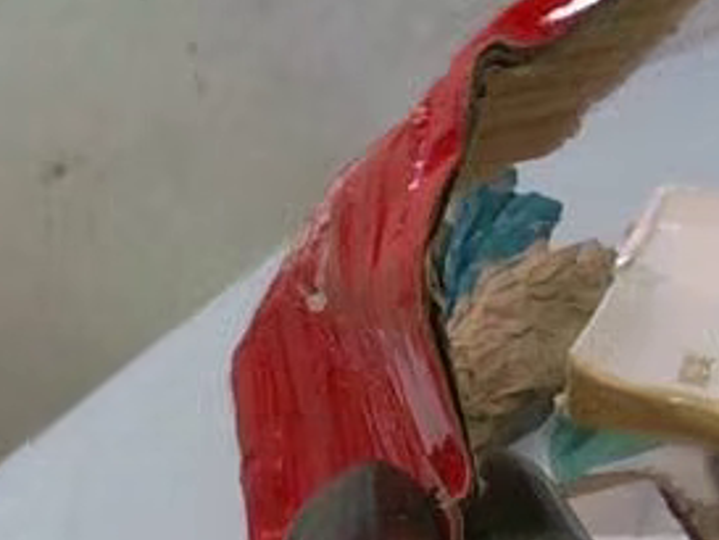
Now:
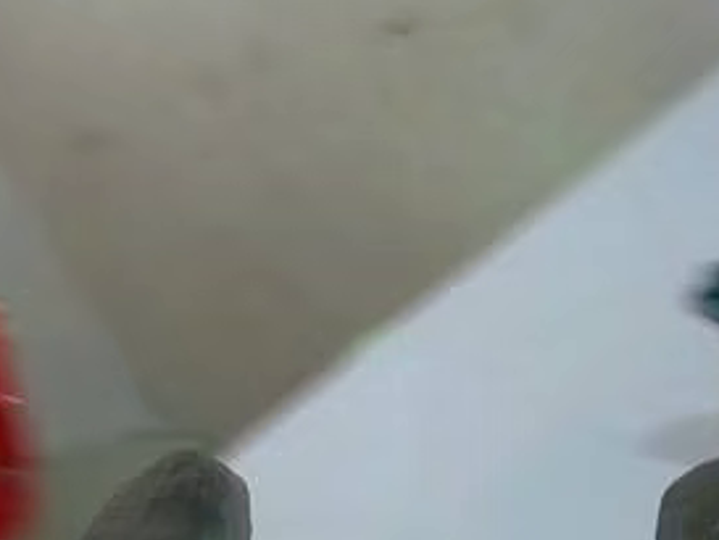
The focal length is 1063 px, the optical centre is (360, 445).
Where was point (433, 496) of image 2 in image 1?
out of view
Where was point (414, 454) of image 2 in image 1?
[49, 525]
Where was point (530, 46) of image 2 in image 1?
[183, 181]
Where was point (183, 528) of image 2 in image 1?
on the gripper
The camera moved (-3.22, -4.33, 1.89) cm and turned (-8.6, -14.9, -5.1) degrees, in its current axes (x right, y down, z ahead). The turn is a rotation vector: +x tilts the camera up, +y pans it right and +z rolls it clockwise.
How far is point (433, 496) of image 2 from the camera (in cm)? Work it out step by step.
Same point in image 1: out of view, so can't triangulate
Depth ≈ 38.2 cm
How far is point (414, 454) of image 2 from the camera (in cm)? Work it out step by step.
Same point in image 1: (49, 525)
Lens distortion: small
Without the rotation = (49, 525) rotated by (8.6, 14.9, 5.1) degrees = (335, 350)
Parallax in y = 350 − 454 = -104 px
Pixels from centre = 350 − 445 = -95 px
Depth = (focal length × move down − pixels from centre × move ahead) / parallax = (1063 × (-4.33) − (-95) × 1.89) / (-104) = (-4602.79 − (-179.55)) / (-104) = -4423.24 / (-104) = 42.5 cm
